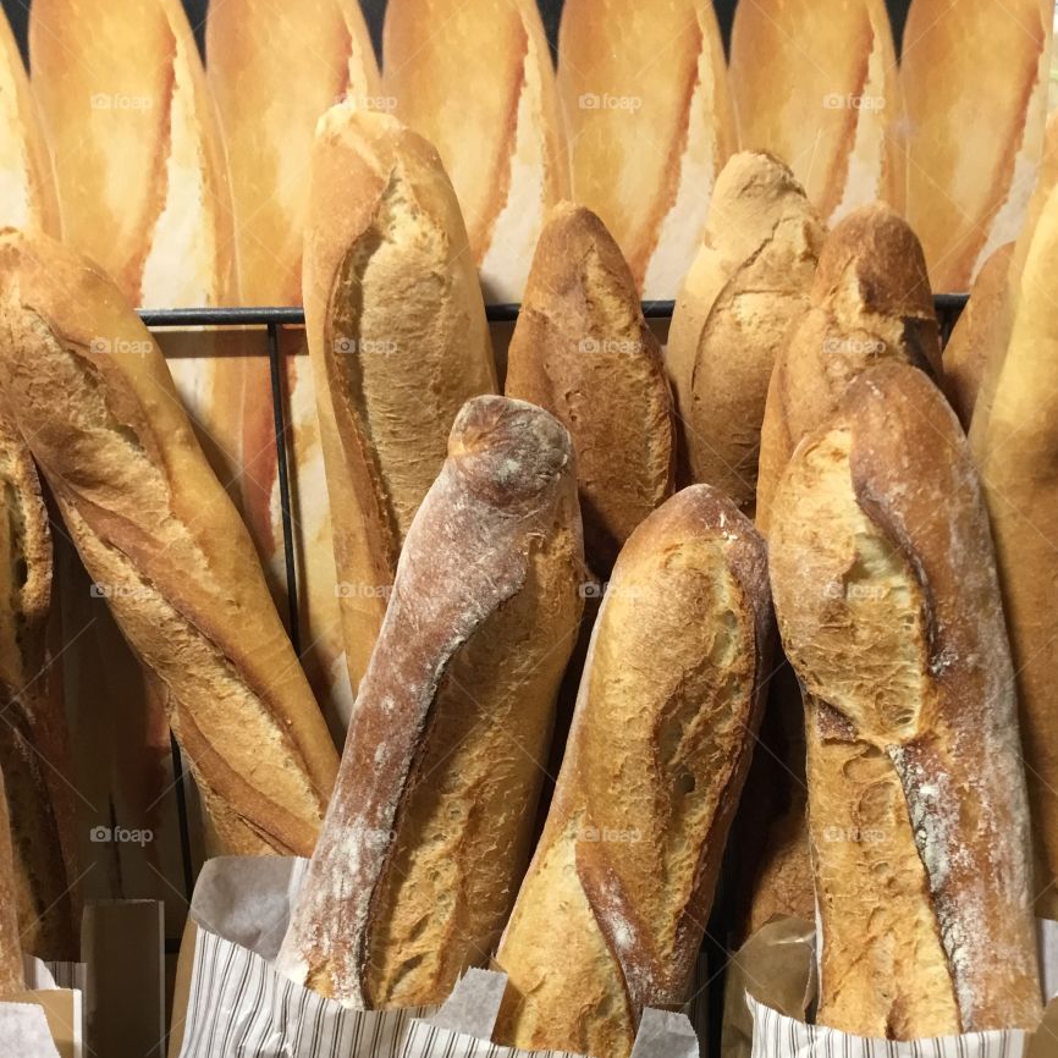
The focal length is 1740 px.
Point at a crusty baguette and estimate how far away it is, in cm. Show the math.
Pixel: (905, 718)
Opposite edges: (869, 372), (938, 1032)
Apparent span = sqrt((938 - 869)**2 + (1032 - 372)**2) = 664 px
Real span ~ 23.0 cm
Distance from the camera = focal length * real span / apparent span = 1740 * 23.0 / 664 = 60.3 cm
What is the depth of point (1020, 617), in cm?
62.7
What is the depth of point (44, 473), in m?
0.71
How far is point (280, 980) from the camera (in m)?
0.62
